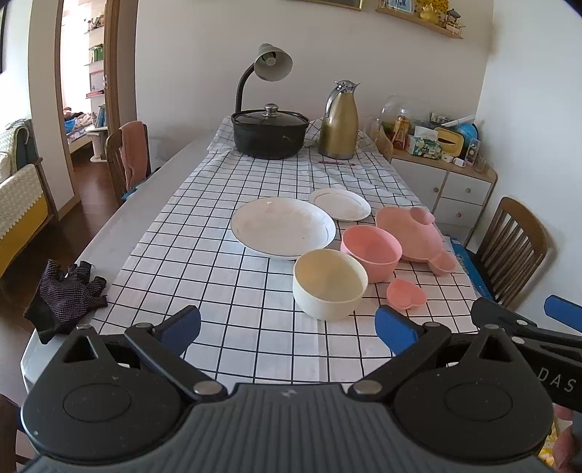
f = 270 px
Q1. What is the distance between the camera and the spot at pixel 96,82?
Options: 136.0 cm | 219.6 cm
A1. 219.6 cm

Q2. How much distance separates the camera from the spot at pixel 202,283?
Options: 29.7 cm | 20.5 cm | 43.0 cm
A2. 43.0 cm

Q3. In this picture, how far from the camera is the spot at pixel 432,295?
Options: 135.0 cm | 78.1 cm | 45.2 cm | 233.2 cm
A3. 45.2 cm

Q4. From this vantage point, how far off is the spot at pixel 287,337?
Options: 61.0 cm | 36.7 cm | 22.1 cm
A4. 36.7 cm

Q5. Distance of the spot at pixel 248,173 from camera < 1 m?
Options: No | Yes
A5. Yes

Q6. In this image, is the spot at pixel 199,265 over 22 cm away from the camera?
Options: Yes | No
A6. Yes

